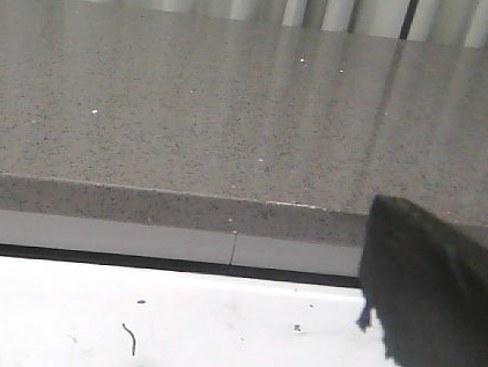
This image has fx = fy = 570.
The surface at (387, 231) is 24.6 cm above the countertop.
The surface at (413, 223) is 25.1 cm above the countertop.
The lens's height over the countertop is 29.9 cm.
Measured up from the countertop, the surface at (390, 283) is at 23.9 cm.
